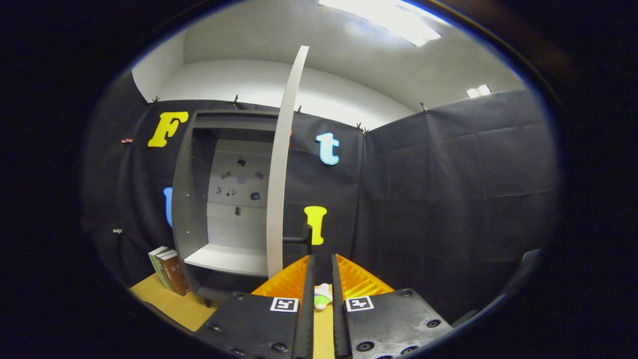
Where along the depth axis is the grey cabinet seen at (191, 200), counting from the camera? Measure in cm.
51.3 centimeters
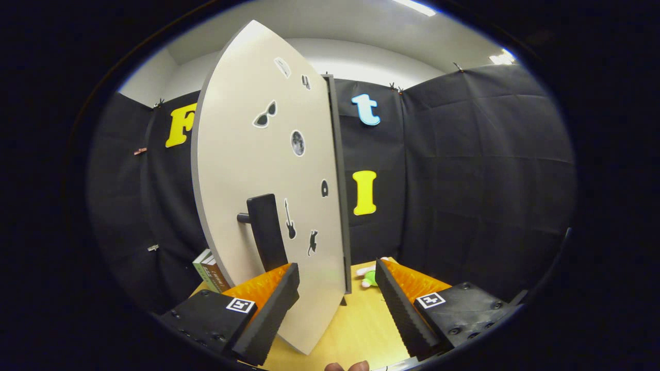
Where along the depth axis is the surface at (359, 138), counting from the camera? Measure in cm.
105.1 centimeters
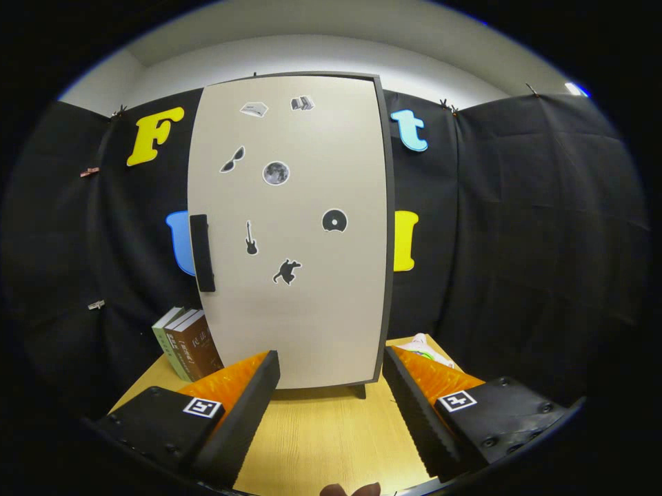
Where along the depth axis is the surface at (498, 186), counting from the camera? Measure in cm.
80.5 centimeters
